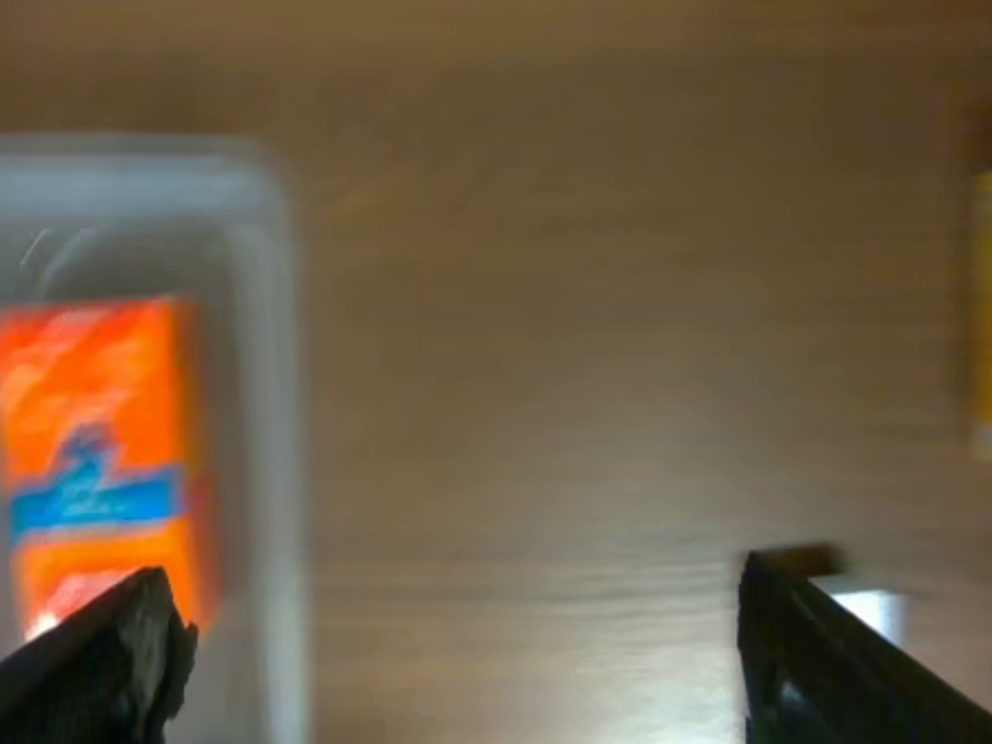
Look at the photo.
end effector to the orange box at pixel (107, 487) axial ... 6.3 inches
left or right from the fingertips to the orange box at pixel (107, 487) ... left
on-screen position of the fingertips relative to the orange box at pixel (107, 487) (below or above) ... below
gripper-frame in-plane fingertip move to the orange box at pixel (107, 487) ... left by 5.0 inches / down by 3.8 inches
